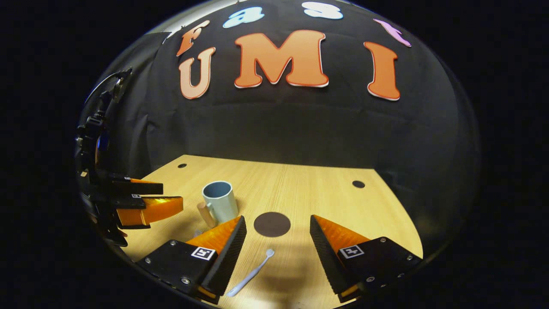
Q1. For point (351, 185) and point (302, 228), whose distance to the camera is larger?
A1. point (351, 185)

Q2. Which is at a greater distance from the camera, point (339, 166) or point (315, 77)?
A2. point (339, 166)

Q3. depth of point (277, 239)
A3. approx. 10.3 inches

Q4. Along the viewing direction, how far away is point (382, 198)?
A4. approx. 14.0 inches

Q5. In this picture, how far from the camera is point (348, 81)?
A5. approx. 13.7 inches

